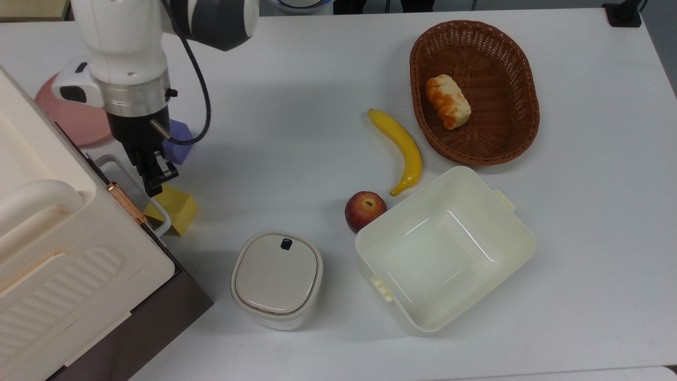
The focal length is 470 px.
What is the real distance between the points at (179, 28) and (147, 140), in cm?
14.5
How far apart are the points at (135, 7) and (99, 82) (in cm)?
10.7
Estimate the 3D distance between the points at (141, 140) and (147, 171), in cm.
7.7
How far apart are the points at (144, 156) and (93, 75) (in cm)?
13.7
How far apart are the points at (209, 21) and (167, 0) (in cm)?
5.0
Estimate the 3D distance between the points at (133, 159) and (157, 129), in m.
0.09
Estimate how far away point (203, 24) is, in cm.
54.3
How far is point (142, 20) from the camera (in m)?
0.48
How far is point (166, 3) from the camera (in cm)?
53.6
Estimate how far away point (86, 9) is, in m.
0.46
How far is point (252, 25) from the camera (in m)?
0.57
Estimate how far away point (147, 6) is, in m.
0.48
